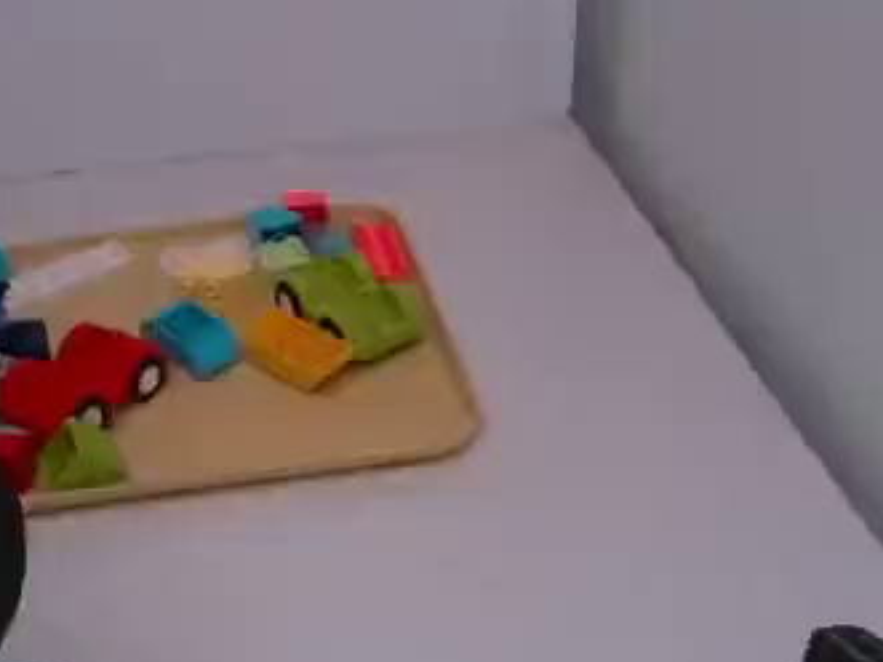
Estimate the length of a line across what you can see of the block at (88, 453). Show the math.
Real size: about 4.4 cm
Endpoints: (40, 458), (119, 450)
Size in the image = sqrt((119 - 40)^2 + (458 - 450)^2) = 79 px
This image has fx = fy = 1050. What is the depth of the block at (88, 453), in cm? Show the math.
Distance from the camera = focal length * real size / size in the image = 1050 * 4.4 / 79 = 58.5 cm
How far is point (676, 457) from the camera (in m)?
0.56
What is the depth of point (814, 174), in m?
0.57
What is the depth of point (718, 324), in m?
0.65
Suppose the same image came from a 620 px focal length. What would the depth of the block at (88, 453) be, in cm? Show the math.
Distance from the camera = focal length * real size / size in the image = 620 * 4.4 / 79 = 34.5 cm
